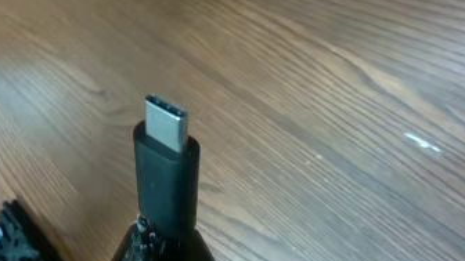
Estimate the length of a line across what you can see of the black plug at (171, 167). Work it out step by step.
Real size ≈ 1.2 cm
Endpoints: (136, 167), (197, 167)
Size in the image = 197 - 136 = 61 px
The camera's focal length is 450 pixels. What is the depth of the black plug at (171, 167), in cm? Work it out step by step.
Distance = focal length · real size / size in the image = 450 · 1.2 / 61 = 8.9 cm
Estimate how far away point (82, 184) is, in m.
0.529
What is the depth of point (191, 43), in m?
0.452
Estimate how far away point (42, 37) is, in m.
0.594
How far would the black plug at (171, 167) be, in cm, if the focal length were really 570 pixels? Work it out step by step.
Distance = focal length · real size / size in the image = 570 · 1.2 / 61 = 11.2 cm
